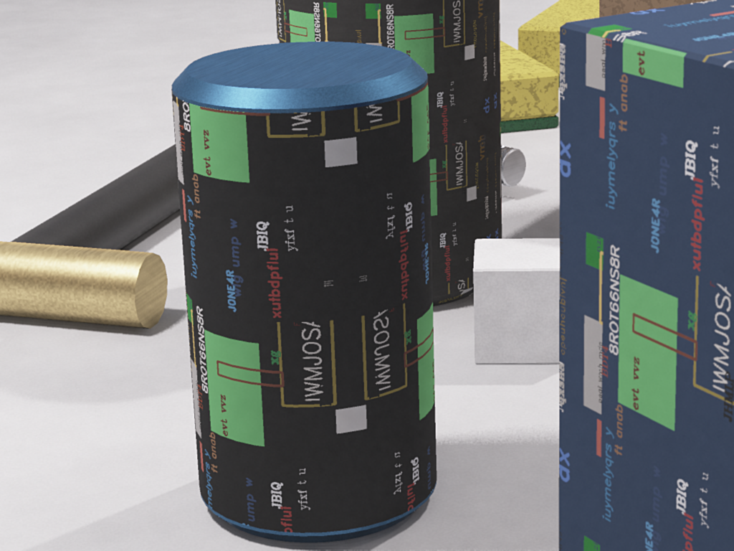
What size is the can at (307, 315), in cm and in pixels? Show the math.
True size ≈ 13.3 cm
Endpoints: (297, 42), (317, 541)
Size in the image = sqrt((317 - 297)^2 + (541 - 42)^2) = 499 px
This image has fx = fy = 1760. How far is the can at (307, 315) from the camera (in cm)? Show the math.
Depth = focal length * true size / size in the image = 1760 * 13.3 / 499 = 46.9 cm
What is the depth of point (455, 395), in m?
0.556
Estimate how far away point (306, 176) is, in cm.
42.8
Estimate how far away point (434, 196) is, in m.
0.616
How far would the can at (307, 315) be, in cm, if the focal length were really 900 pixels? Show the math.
Depth = focal length * true size / size in the image = 900 * 13.3 / 499 = 24.0 cm
